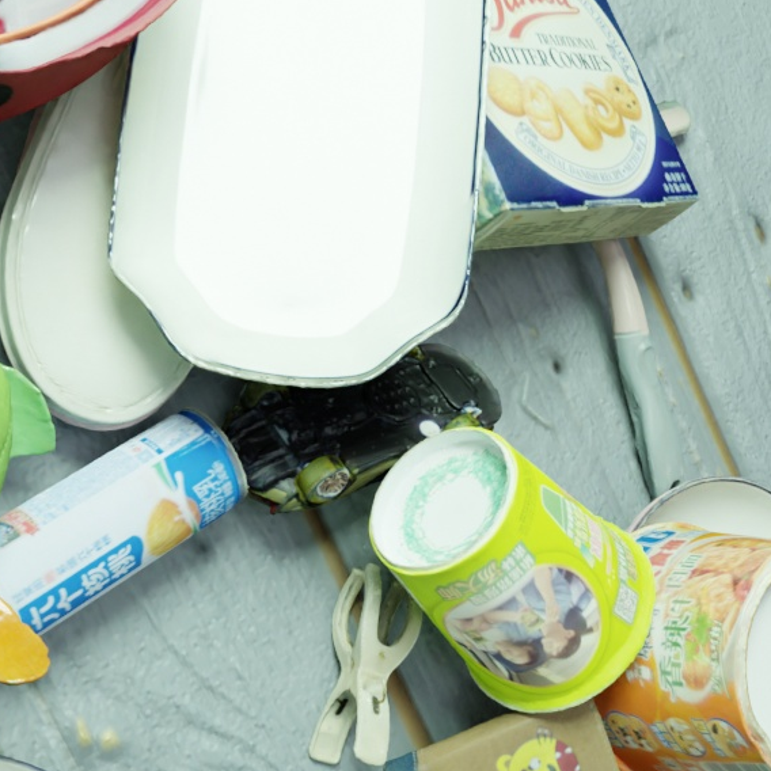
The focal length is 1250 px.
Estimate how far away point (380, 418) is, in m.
0.617
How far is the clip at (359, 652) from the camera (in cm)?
63.0
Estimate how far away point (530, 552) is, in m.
0.556
